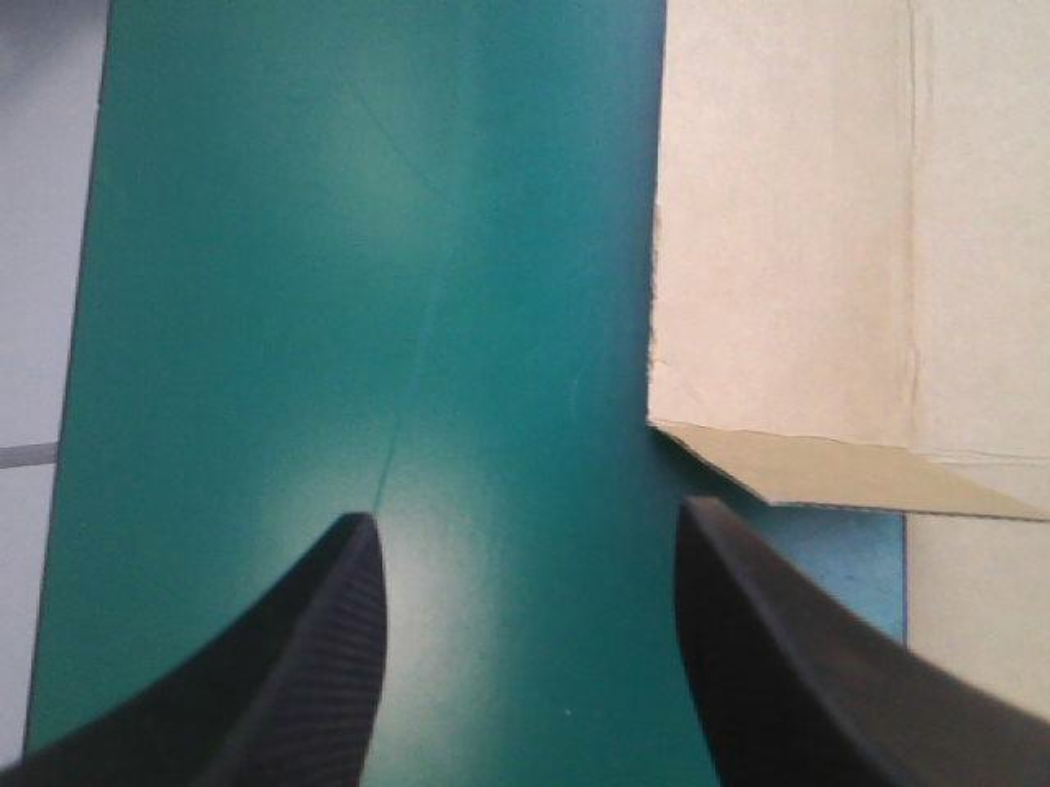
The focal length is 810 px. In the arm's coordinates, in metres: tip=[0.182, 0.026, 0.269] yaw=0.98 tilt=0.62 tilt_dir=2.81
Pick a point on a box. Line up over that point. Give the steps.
Box: pixel (786, 246)
Spot straight below the gripper: (625, 551)
Gap right in the picture ≈ 0.072 m
Gap up in the picture ≈ 0.118 m
Picture right, in the arm's axes = (cos(yaw), sin(yaw)) = (cos(0.98), sin(0.98)) = (0.557, 0.830)
Picture up, in the arm's axes = (-sin(yaw), cos(yaw)) = (-0.830, 0.557)
Move = gap right × picture right + gap up × picture up = 0.072 × (0.557, 0.830) + 0.118 × (-0.830, 0.557) = (-0.058, 0.125) m
Goal = tip + move = (0.182, 0.026) + (-0.058, 0.125) = (0.124, 0.151) m
Length of the move = √((-0.058)² + 0.125²) = 0.138 m
Lined up already (within 0.02 m)? 0.138 ≥ 0.02, so no
